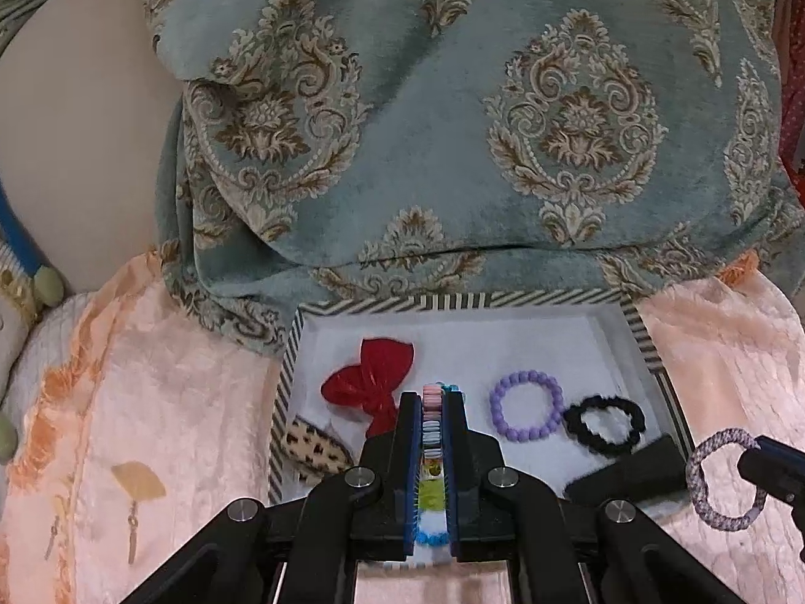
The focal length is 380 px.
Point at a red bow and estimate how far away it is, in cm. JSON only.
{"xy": [366, 386], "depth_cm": 29.3}
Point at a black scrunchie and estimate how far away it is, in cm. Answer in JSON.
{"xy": [574, 416], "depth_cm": 28.9}
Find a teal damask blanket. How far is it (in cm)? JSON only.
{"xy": [431, 91], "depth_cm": 32.0}
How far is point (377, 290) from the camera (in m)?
0.383
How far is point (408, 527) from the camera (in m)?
0.068
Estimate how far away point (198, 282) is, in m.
0.357
